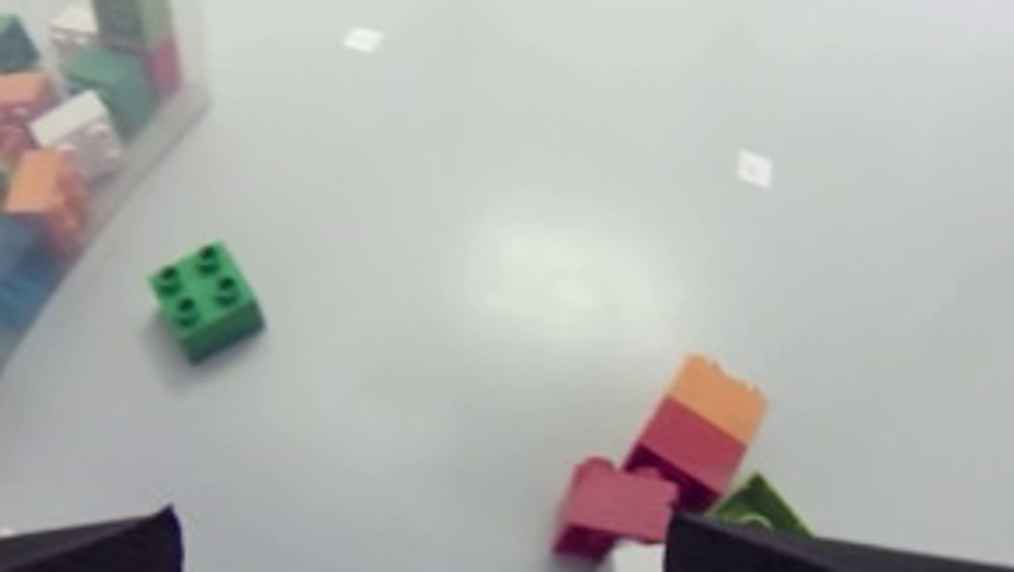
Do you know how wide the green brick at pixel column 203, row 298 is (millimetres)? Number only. 32
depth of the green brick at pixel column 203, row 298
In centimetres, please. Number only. 27.1
